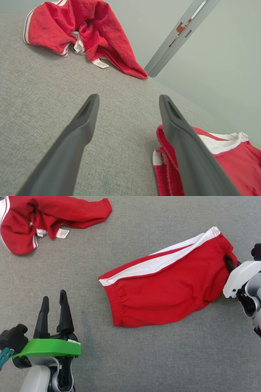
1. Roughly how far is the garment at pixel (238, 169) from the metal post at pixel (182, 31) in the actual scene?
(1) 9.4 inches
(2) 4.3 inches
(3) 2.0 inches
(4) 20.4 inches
(4)
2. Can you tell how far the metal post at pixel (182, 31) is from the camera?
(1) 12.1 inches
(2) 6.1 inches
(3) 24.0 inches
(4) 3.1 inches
(3)
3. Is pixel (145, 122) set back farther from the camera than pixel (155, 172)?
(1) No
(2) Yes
(2)
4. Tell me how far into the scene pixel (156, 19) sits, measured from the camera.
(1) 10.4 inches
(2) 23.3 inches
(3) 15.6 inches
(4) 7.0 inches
(2)
